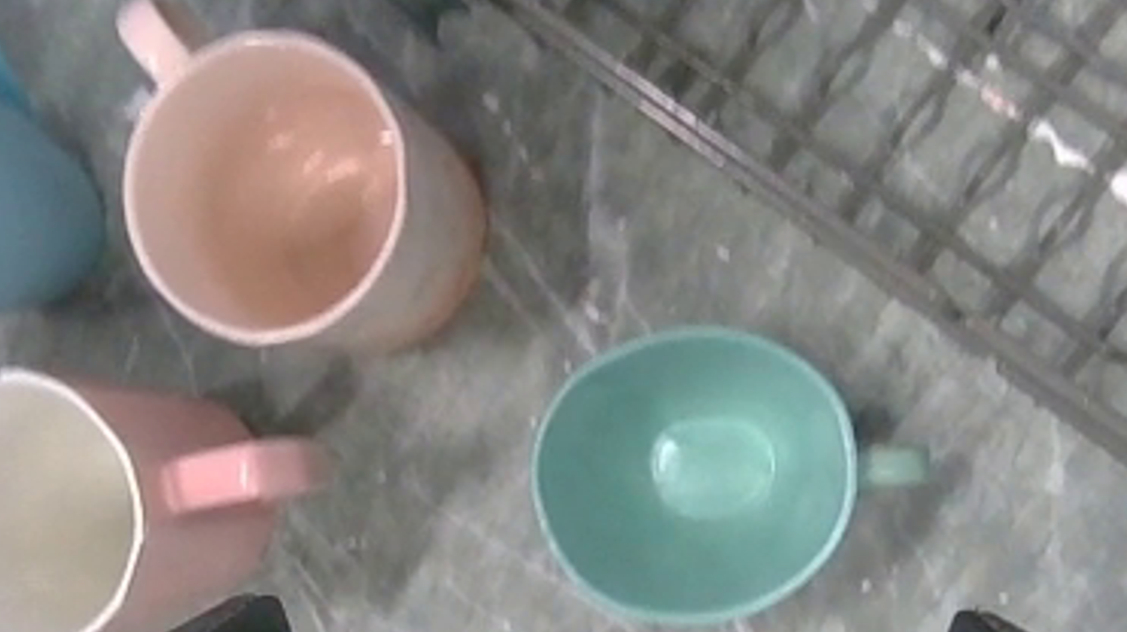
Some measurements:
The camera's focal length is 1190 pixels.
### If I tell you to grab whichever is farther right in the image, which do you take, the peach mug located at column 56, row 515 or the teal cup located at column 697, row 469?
the teal cup

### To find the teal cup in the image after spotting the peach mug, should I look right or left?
right

